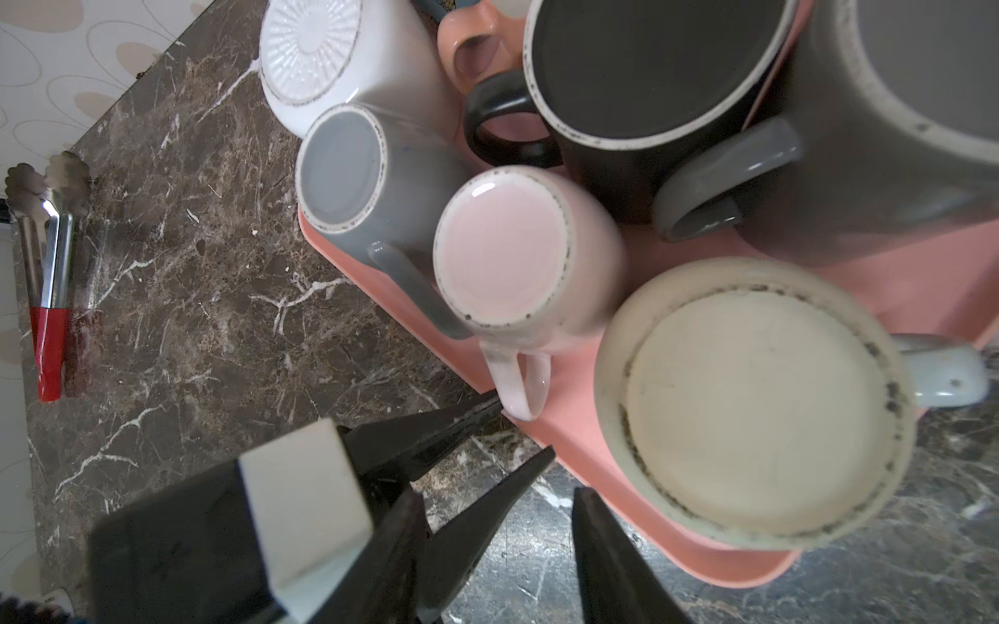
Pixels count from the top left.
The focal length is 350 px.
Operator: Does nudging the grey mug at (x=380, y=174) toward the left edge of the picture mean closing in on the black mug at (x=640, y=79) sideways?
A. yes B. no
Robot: B
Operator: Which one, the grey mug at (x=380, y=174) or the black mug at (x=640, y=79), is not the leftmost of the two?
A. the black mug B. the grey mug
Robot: A
